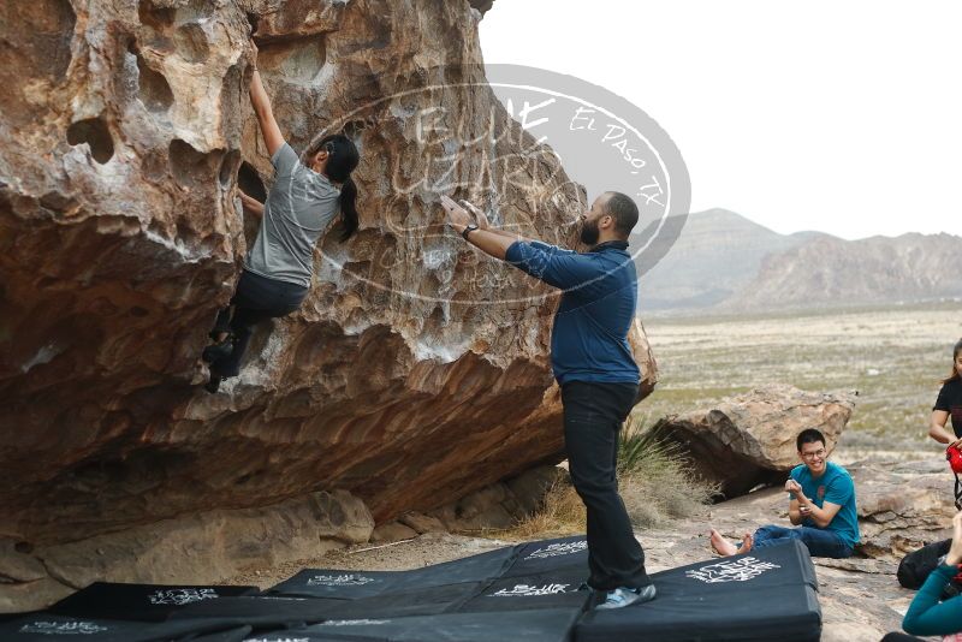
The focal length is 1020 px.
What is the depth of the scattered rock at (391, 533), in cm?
836.7
